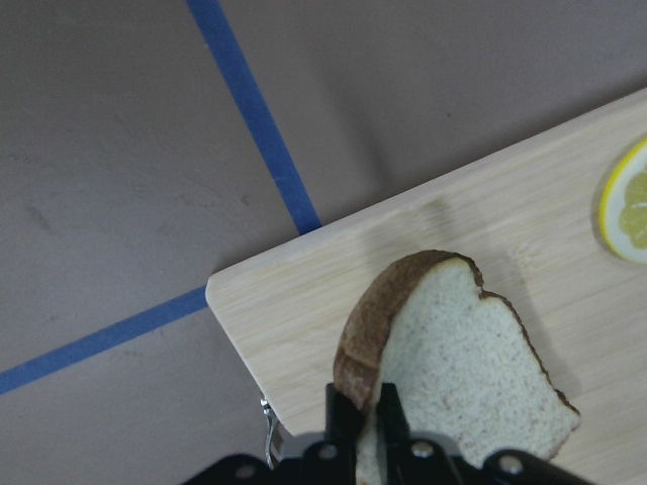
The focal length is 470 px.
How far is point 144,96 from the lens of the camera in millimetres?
167

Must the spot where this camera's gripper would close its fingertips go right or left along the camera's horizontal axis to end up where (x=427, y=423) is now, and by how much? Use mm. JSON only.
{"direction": "right", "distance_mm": 24}

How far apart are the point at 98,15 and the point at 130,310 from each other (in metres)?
0.115

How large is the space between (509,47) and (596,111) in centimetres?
4.4

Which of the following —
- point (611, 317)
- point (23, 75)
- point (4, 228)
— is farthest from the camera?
point (611, 317)

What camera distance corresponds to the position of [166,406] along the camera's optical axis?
222 mm

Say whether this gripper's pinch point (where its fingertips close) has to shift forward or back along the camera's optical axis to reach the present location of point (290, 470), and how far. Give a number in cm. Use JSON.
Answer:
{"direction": "back", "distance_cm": 4.8}

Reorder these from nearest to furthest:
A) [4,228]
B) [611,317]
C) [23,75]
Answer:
1. [23,75]
2. [4,228]
3. [611,317]

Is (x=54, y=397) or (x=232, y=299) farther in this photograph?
(x=54, y=397)

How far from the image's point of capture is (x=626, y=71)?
7.17 inches

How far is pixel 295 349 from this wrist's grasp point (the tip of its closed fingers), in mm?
49

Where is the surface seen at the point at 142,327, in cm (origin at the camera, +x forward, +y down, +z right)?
(20.4, 3.9, -8.2)

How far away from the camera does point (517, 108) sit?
7.23 inches

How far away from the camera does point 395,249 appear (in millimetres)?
185

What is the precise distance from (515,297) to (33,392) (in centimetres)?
21.9

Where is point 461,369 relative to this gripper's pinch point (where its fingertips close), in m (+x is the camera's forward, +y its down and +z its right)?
(0.007, -0.014, 0.036)

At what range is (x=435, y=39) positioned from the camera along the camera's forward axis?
17.0 centimetres

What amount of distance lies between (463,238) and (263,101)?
3.70 inches

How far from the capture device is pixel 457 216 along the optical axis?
18.2cm

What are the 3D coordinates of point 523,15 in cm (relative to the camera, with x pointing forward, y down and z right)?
(17.0, -8.2, 7.1)

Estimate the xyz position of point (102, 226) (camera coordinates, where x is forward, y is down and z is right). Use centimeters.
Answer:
(18.5, -0.5, -9.0)

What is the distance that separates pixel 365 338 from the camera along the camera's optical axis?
14.7 cm

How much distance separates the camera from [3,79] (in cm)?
16.0

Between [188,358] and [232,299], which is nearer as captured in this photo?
[232,299]

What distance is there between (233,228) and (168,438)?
117mm

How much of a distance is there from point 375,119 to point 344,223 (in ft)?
0.139

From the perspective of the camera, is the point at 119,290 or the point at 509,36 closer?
the point at 509,36
